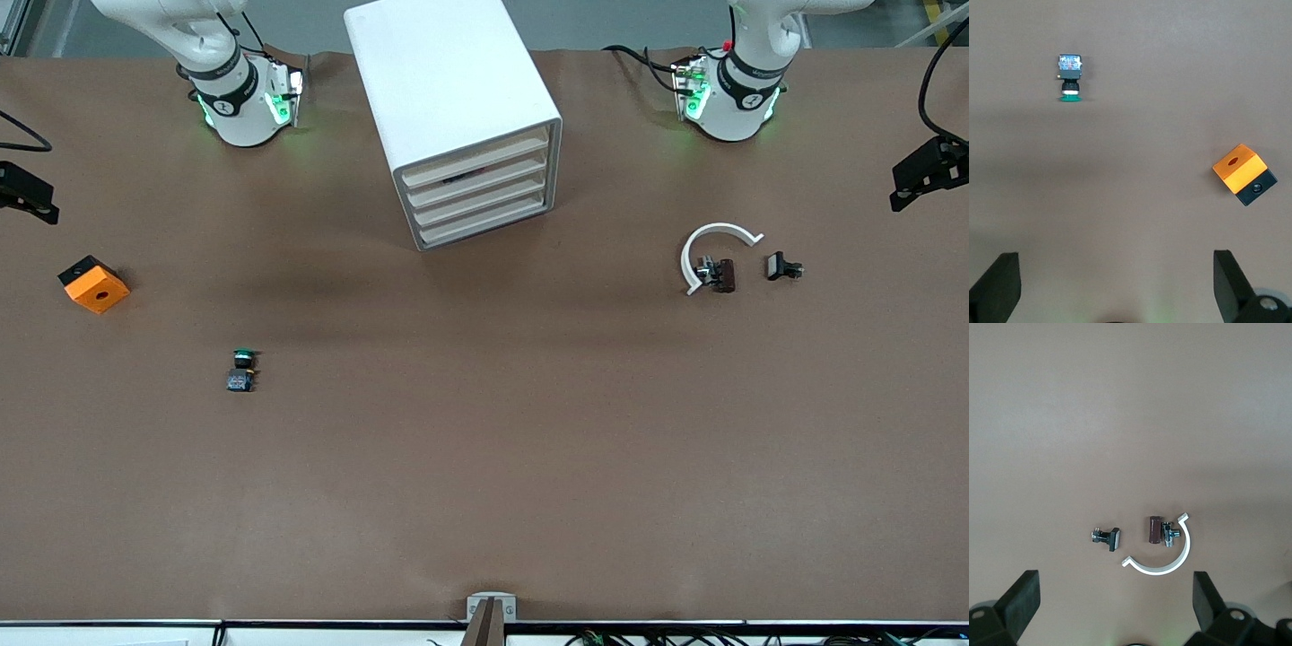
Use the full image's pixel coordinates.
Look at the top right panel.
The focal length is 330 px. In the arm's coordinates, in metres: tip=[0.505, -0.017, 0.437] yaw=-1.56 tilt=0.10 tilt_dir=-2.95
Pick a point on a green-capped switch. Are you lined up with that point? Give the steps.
Green-capped switch: pixel (1069, 78)
Going straight down, the gripper lands at: (1125, 117)
Error right in the picture: about -0.093 m
Error up in the picture: about 0.072 m
Picture right, in the arm's axes = (cos(yaw), sin(yaw)) = (cos(-1.56), sin(-1.56)) = (0.011, -1.000)
Picture up, in the arm's axes = (-sin(yaw), cos(yaw)) = (1.000, 0.011)
Move = error right * picture right + error up * picture up = -0.093 * (0.011, -1.000) + 0.072 * (1.000, 0.011) = (0.071, 0.094) m
Goal = tip + move = (0.505, -0.017) + (0.071, 0.094) = (0.576, 0.077) m
Distance to move = sqrt(0.071^2 + 0.094^2) = 0.118 m
Lined up (within 0.02 m)? 0.118 >= 0.02, so no
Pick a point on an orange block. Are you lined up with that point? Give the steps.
Orange block: pixel (1243, 172)
Going straight down, the gripper lands at: (1125, 117)
Error right in the picture: about 0.195 m
Error up in the picture: about -0.083 m
Picture right, in the arm's axes = (cos(yaw), sin(yaw)) = (cos(-1.56), sin(-1.56)) = (0.011, -1.000)
Picture up, in the arm's axes = (-sin(yaw), cos(yaw)) = (1.000, 0.011)
Move = error right * picture right + error up * picture up = 0.195 * (0.011, -1.000) + (-0.083) * (1.000, 0.011) = (-0.081, -0.196) m
Goal = tip + move = (0.505, -0.017) + (-0.081, -0.196) = (0.424, -0.213) m
Distance to move = sqrt((-0.081)^2 + (-0.196)^2) = 0.212 m
Lined up (within 0.02 m)? 0.212 >= 0.02, so no
